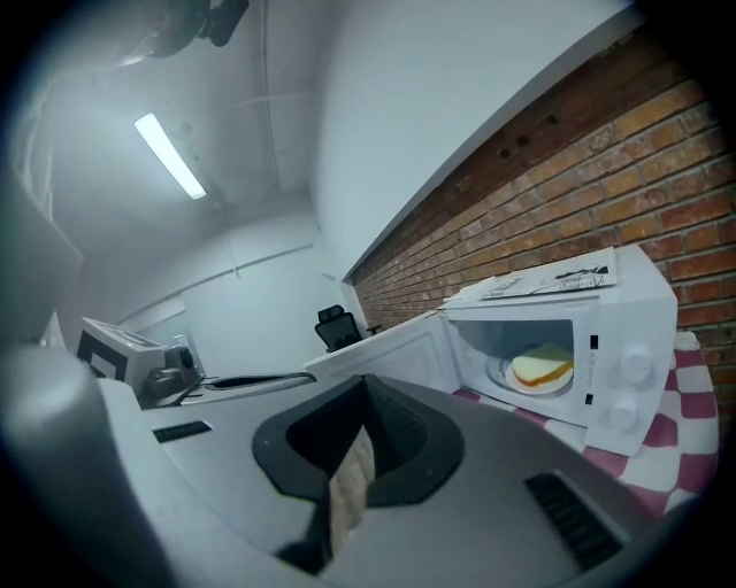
depth from camera for point (293, 354)
Round it.

2.4 meters.

Does point (255, 329) sit beyond the 4.5 meters mark from the camera? Reply YES or NO.

NO.

Camera distance of point (383, 172)? Round it.

0.8 meters.

does point (242, 356) exceed 4 meters in distance from the camera
Reply YES or NO.

NO.

What depth does the camera see point (246, 310) at? Round it.

2.3 meters.

